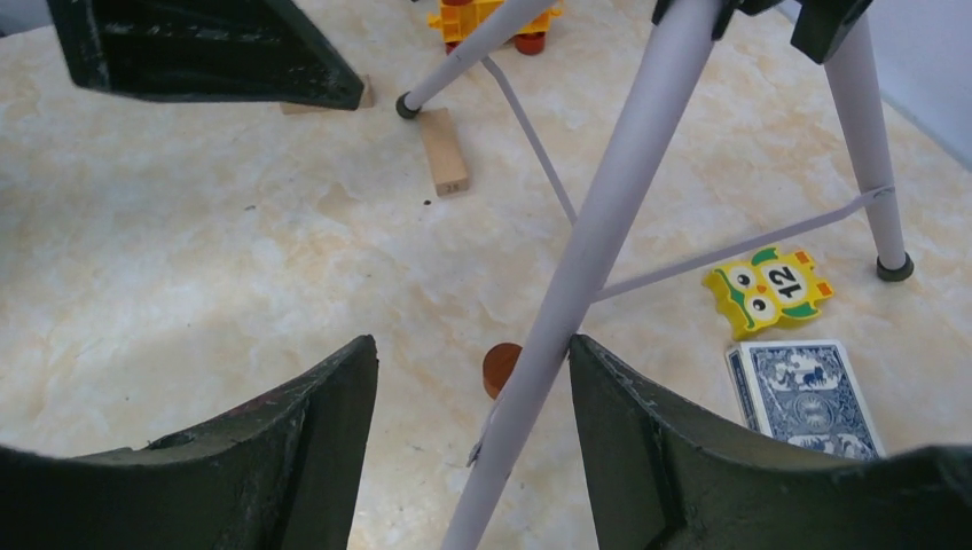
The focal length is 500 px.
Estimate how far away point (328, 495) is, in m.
0.099
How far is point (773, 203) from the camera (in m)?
0.372
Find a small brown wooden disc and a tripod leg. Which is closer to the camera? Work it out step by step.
Small brown wooden disc: at (501, 358), depth: about 28.6 cm
Tripod leg: at (680, 42), depth: about 11.8 cm
Comparison: 11.8 < 28.6
Answer: tripod leg
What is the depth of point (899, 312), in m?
0.330
